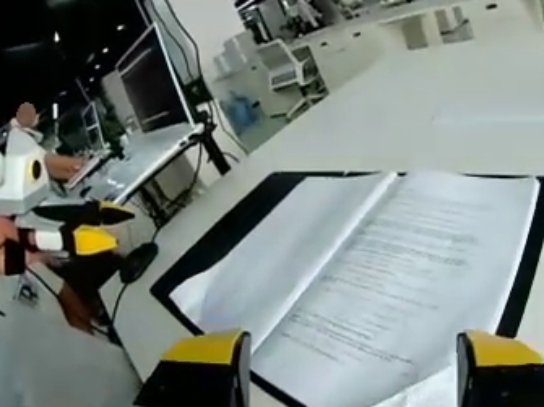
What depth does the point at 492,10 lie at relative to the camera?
1648 millimetres

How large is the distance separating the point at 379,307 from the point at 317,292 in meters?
0.069

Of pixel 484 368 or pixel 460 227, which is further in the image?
pixel 460 227

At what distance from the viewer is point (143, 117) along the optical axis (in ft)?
2.862

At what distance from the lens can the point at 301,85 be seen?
327.6 centimetres

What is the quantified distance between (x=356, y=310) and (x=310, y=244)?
0.434 ft

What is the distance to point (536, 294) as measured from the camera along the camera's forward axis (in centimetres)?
19.8

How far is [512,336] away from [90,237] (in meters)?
0.391

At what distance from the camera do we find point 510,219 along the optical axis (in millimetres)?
264

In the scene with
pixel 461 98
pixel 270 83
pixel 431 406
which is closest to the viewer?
pixel 431 406

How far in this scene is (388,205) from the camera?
0.372 metres

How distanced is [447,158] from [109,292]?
2.040ft

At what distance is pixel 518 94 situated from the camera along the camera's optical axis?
45.2 cm

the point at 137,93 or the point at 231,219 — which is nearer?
the point at 231,219

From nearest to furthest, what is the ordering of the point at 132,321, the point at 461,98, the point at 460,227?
the point at 460,227, the point at 132,321, the point at 461,98

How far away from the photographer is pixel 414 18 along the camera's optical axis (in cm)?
263.6

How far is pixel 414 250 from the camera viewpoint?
0.298 meters

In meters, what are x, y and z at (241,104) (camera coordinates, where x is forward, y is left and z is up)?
(4.164, 0.415, 1.224)

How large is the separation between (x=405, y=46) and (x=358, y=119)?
2519 mm

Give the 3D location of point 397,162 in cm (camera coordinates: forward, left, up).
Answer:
(46.8, -17.9, 5.9)

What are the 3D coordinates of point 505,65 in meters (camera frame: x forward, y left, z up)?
(0.578, -0.500, 0.308)

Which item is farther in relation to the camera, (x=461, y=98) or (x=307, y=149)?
(x=307, y=149)

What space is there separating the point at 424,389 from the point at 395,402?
0.021 m
